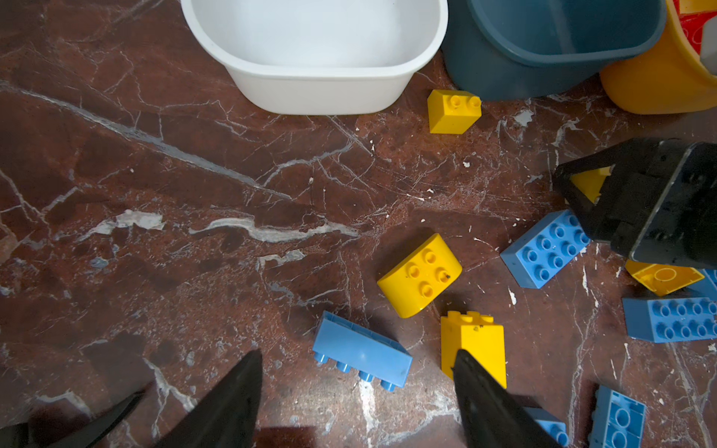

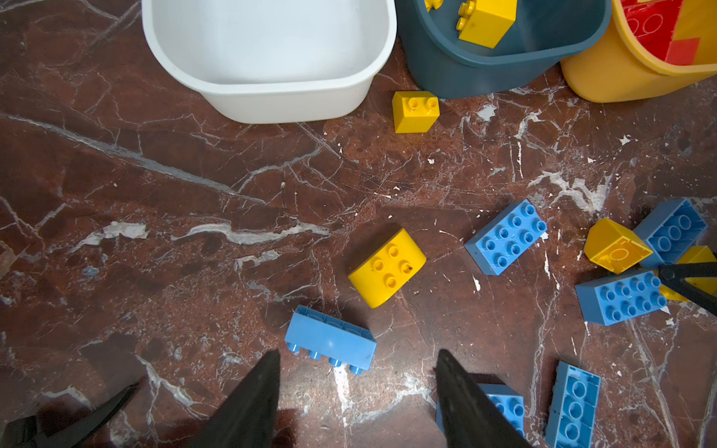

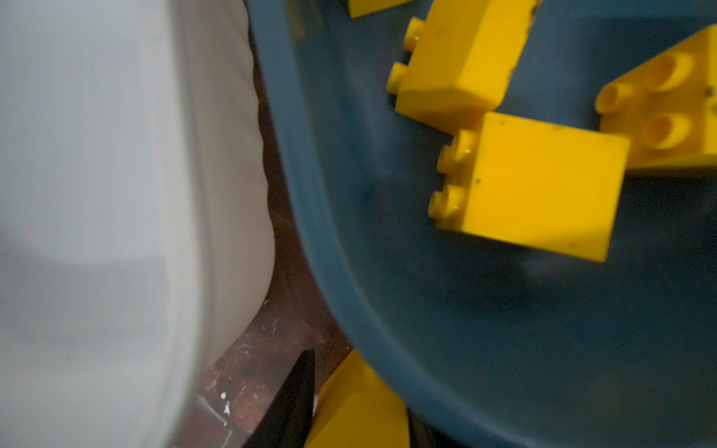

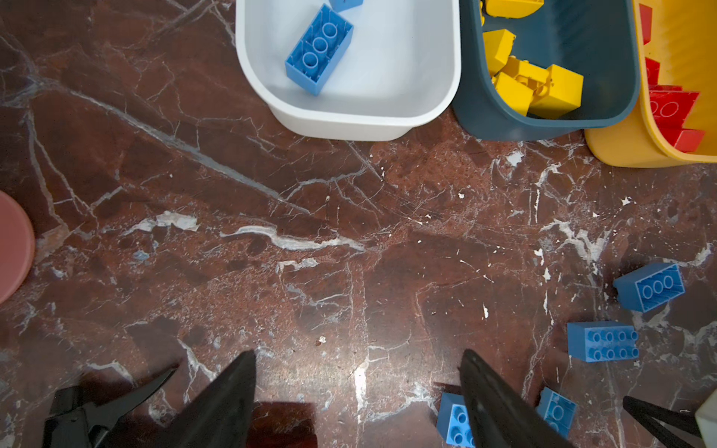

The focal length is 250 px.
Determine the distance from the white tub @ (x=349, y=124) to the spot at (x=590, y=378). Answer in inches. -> Approx. 14.1 inches.
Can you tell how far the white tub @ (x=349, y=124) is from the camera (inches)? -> Approx. 7.1 inches.
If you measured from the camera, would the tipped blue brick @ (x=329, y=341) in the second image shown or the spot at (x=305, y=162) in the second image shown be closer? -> The tipped blue brick @ (x=329, y=341) in the second image shown.
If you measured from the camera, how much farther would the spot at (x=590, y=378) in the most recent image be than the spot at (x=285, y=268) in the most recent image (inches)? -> Approx. 2.0 inches.
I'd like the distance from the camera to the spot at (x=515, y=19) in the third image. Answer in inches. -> Approx. 2.7 inches.
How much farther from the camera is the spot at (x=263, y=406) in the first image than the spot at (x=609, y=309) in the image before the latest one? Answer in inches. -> 4.1 inches.
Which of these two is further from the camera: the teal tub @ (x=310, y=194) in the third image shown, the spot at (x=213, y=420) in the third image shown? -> The spot at (x=213, y=420) in the third image shown.
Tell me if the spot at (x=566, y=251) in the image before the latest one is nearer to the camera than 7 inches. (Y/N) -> Y.
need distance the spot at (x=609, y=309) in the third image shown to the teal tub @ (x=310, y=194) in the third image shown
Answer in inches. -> Approx. 3.6 inches.
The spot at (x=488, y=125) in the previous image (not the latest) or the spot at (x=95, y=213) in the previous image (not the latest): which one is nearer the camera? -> The spot at (x=488, y=125) in the previous image (not the latest).
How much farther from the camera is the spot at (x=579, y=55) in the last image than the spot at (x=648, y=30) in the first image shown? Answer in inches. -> 3.0 inches.
